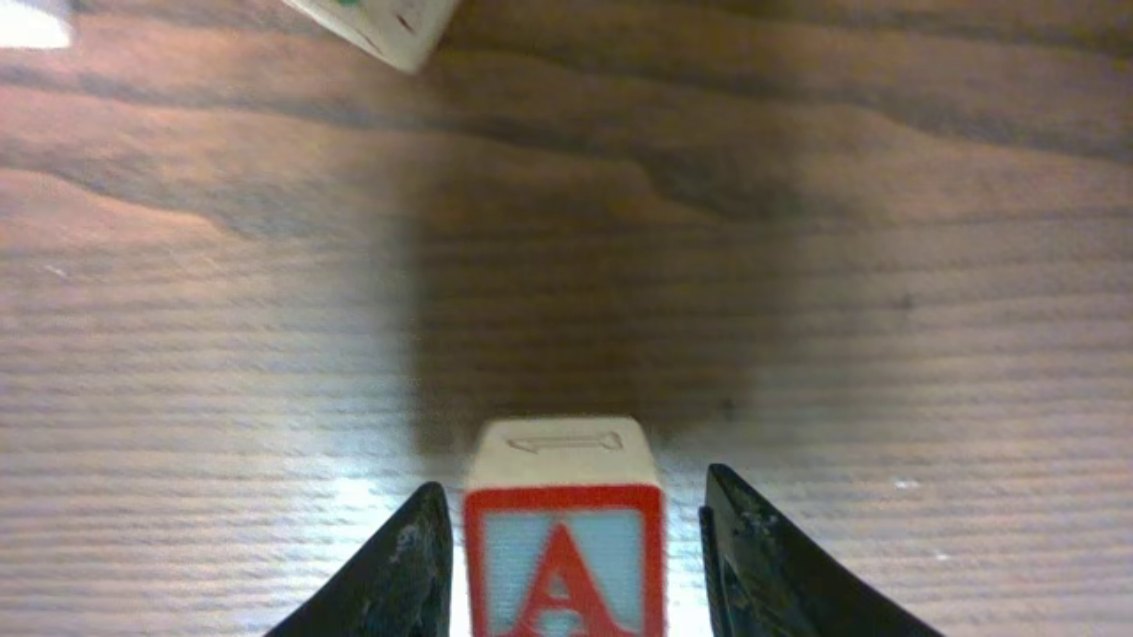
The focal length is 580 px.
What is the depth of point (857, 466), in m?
0.112
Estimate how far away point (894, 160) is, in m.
0.104
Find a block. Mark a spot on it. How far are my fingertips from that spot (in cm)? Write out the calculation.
Where the fingertips would meet: pixel (559, 527), depth ≈ 9.5 cm
Block: pixel (563, 498), depth ≈ 8.1 cm
Forward = object depth - fingertip depth = 8.1 - 9.5 = -1.4 cm
Right of the fingertips ≈ 0.1 cm
Down from the fingertips ≈ -0.9 cm
Straight-line distance = √(forward² + right² + down²) = √((-1.4)² + 0.1² + (-0.9)²) = 1.7 cm
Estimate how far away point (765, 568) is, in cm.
6.7
